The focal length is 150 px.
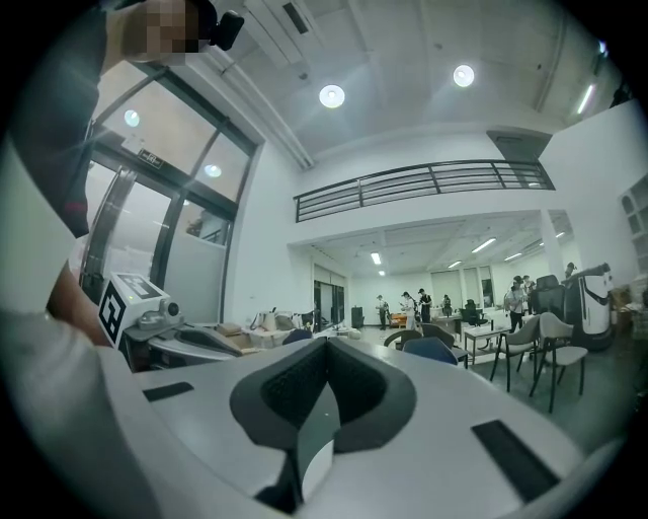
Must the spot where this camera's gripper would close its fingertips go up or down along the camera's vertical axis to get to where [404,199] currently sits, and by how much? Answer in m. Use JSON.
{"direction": "up", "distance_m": 1.577}

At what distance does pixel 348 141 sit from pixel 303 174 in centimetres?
210.1

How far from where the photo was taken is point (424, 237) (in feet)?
15.641

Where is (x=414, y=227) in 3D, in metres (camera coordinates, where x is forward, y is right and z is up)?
(4.182, 2.618, 0.959)

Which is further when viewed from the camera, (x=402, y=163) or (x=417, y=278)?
(x=417, y=278)

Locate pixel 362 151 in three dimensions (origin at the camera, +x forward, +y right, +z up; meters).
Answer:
(4.611, 1.238, 3.763)

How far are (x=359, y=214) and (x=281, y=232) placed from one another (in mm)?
2290

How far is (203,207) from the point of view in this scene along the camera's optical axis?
2726mm

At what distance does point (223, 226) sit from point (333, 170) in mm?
3935

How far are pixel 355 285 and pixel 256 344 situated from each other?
7.248 m

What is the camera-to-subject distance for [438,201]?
3121 mm

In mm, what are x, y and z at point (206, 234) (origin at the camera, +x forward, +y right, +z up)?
(2787, -2634, 539)

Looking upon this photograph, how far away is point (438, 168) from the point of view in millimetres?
3441

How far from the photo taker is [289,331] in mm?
2796

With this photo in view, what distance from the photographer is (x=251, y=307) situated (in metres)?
3.168

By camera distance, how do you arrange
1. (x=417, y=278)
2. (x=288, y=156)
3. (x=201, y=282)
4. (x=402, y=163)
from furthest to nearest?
(x=417, y=278), (x=288, y=156), (x=402, y=163), (x=201, y=282)

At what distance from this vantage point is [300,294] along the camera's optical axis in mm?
4937

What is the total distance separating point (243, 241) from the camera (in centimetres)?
315.7

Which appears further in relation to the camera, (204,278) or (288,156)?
(288,156)

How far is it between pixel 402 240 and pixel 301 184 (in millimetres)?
4223

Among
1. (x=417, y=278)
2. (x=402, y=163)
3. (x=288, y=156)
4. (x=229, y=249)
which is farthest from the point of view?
(x=417, y=278)

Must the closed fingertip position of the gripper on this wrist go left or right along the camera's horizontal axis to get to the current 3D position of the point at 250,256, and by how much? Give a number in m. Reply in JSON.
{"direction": "left", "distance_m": 1.768}

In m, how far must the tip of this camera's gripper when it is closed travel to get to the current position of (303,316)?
3.622

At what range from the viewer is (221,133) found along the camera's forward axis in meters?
2.930

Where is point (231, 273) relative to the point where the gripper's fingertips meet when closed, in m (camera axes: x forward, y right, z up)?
(2.840, -2.045, -0.240)

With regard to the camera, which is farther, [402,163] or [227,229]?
[402,163]

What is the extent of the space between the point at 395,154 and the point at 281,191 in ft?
12.582
